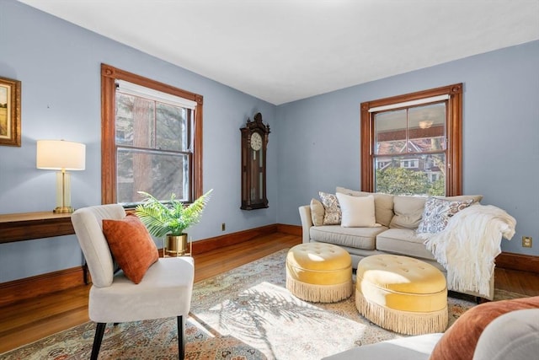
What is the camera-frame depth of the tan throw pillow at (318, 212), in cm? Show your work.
Opposite edges: (316, 198), (318, 226)
Actual span across the line of sight ≈ 35.7 cm
Span in pixels = √((318 − 316)² + (226 − 198)²) = 28 px
Focal length ≈ 250 px
Distance from the camera = focal length × actual span ÷ span in pixels = 250 × 35.7 ÷ 28 = 318.8 cm
